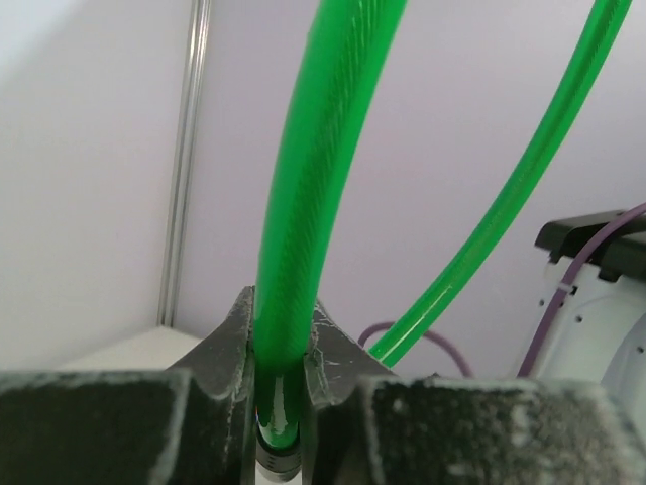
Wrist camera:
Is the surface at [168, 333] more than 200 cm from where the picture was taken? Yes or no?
No.
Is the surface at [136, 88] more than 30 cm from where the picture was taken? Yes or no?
Yes.
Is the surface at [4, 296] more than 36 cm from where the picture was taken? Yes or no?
Yes.
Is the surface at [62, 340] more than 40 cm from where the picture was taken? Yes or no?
Yes.
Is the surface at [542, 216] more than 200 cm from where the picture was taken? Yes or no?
No.
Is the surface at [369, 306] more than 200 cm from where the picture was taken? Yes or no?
No.
